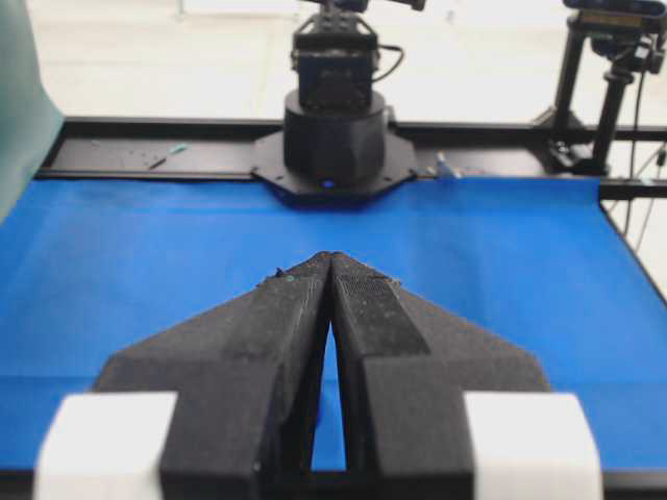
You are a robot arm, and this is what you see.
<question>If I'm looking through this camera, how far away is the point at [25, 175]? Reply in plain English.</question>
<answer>From where the picture was taken, the point at [25, 175] is about 0.760 m away.</answer>
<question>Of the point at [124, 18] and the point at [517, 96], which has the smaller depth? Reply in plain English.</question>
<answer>Between the point at [124, 18] and the point at [517, 96], the one more in the foreground is the point at [517, 96].</answer>
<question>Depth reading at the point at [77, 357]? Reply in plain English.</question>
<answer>The distance between the camera and the point at [77, 357] comes out to 0.532 m.</answer>
